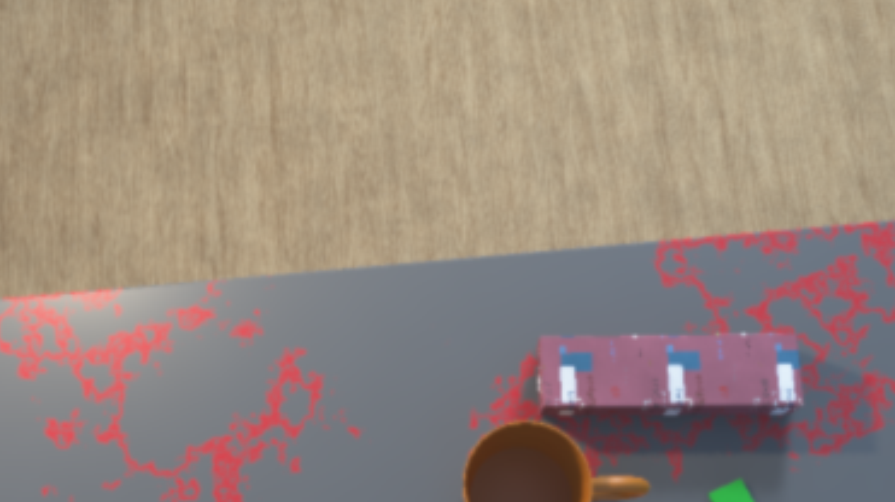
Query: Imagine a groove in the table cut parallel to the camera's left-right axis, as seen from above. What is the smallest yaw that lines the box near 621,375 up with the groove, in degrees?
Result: 1
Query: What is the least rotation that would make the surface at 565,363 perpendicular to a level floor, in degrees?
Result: 90
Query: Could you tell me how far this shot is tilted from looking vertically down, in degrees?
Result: 19
